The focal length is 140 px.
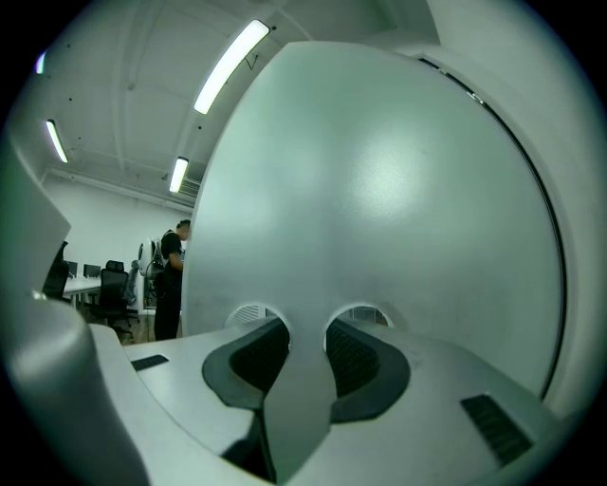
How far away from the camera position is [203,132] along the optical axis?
1.97m

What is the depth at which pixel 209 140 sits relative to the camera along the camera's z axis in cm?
215.6

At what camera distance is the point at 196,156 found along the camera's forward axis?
2.44 m
